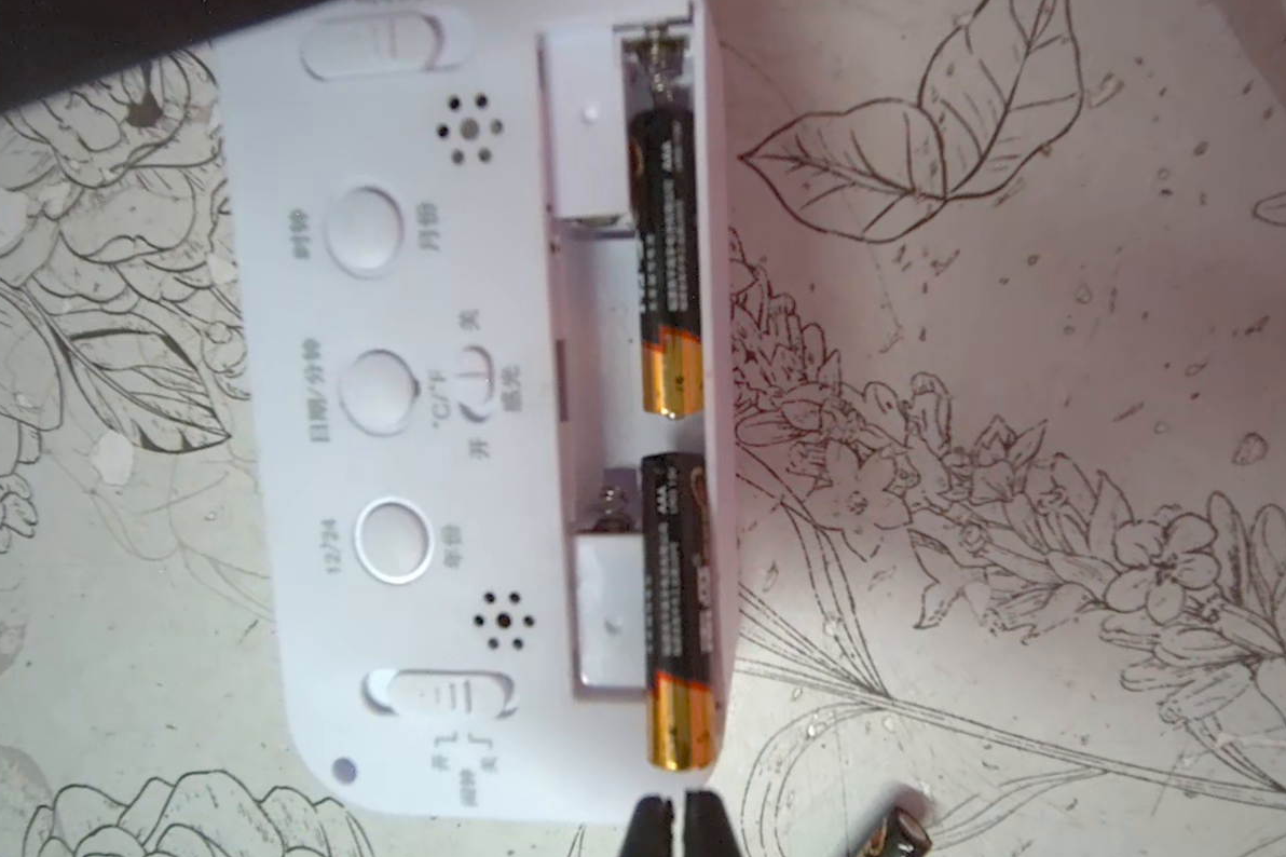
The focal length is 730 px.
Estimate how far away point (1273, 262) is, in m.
0.138
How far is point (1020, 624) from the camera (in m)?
0.153
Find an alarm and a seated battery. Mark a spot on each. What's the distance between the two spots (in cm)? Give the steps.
Alarm: at (440, 326), depth ≈ 11.1 cm
Seated battery: at (678, 619), depth ≈ 11.3 cm
Difference across the image ≈ 5.5 cm
Depth difference = 11.3 - 11.1 = 0.2 cm
Total distance = sqrt(difference across the image^2 + depth difference^2) = sqrt(5.5^2 + 0.2^2) = 5.5 cm
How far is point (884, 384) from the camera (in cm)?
15.0
